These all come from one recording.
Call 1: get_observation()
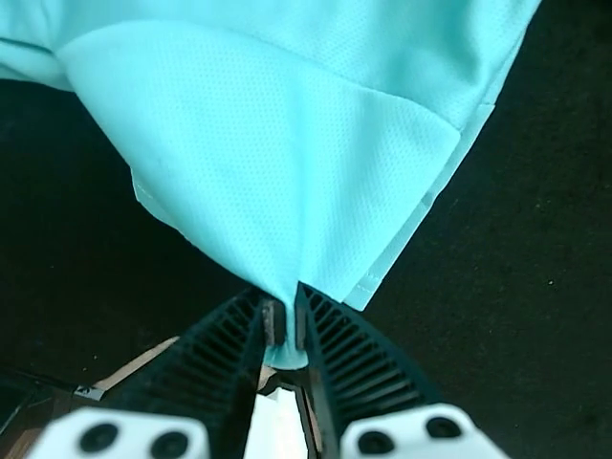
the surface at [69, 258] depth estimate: 21 cm
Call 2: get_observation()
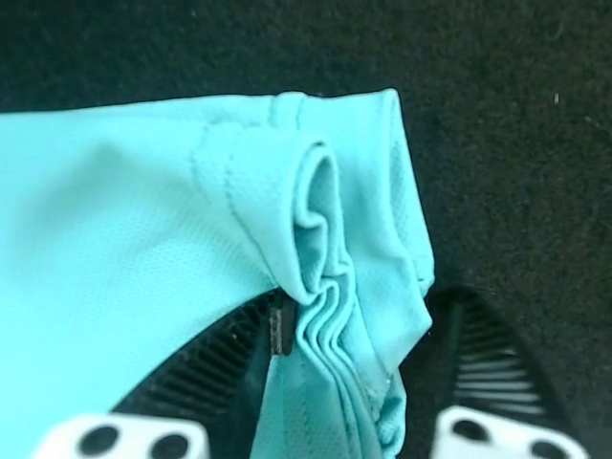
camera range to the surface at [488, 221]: 12 cm
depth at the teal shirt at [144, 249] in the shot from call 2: 11 cm
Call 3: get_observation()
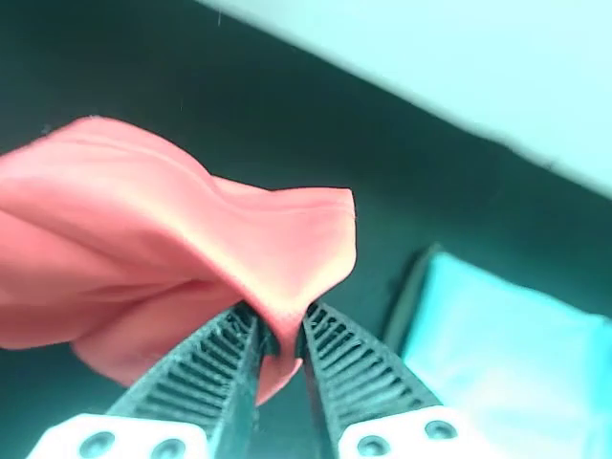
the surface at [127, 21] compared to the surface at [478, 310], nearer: The surface at [478, 310]
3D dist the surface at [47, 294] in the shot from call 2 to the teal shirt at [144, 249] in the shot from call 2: 3 cm
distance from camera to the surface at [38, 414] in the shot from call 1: 24 cm
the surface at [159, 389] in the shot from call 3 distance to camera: 9 cm
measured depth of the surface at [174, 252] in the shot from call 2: 11 cm
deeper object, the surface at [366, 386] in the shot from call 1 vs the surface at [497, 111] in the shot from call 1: The surface at [497, 111] in the shot from call 1
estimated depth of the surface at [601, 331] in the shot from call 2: 12 cm
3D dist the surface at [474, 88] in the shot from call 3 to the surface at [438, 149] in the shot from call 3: 7 cm
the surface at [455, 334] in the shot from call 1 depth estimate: 22 cm
